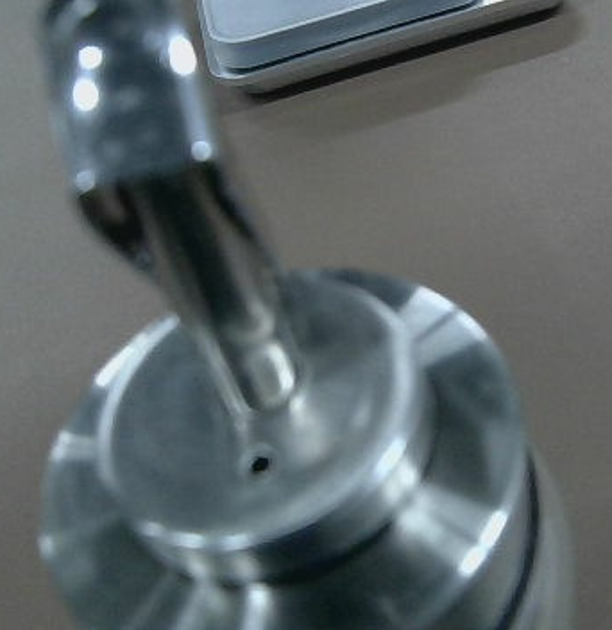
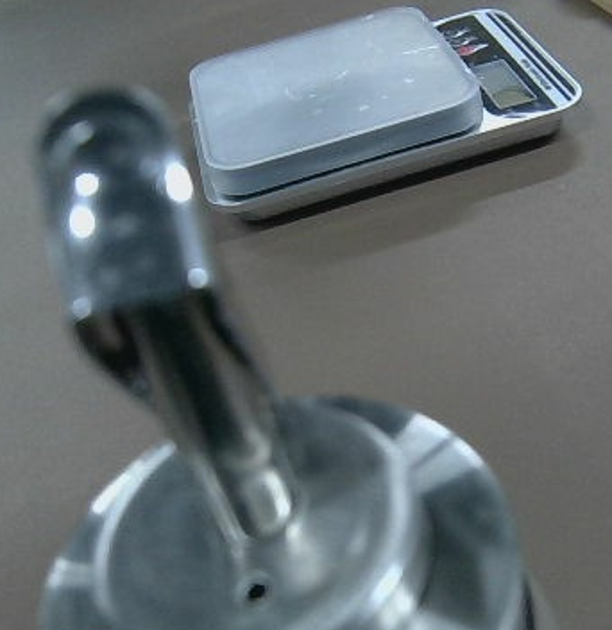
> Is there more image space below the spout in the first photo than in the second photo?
yes
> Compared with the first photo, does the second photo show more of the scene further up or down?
up
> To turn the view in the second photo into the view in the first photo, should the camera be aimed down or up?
down
